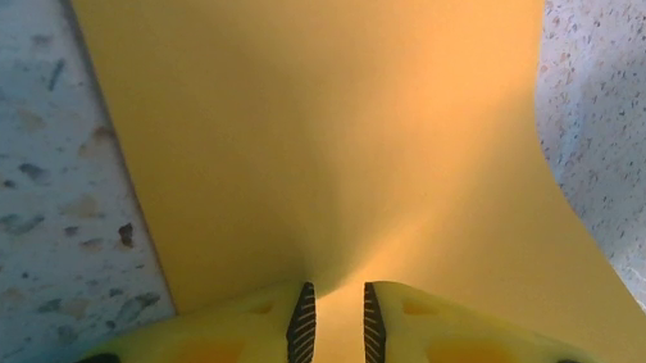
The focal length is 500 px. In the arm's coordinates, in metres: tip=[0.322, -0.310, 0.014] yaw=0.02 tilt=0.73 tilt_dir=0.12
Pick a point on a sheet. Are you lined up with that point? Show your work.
Sheet: pixel (330, 69)
Where the gripper would land if lowered straight down: (328, 296)
Error right in the image ≈ 0.002 m
Error up in the image ≈ 0.045 m
Image right, in the arm's axes = (cos(yaw), sin(yaw)) = (cos(0.02), sin(0.02)) = (1.000, 0.020)
Image up, in the arm's axes = (-sin(yaw), cos(yaw)) = (-0.020, 1.000)
Move = error right × image right + error up × image up = 0.002 × (1.000, 0.020) + 0.045 × (-0.020, 1.000) = (0.001, 0.045) m
Target = tip + move = (0.322, -0.310) + (0.001, 0.045) = (0.323, -0.265) m
Length of the move = √(0.001² + 0.045²) = 0.045 m
Lined up (within 0.02 m)? 0.045 ≥ 0.02, so no
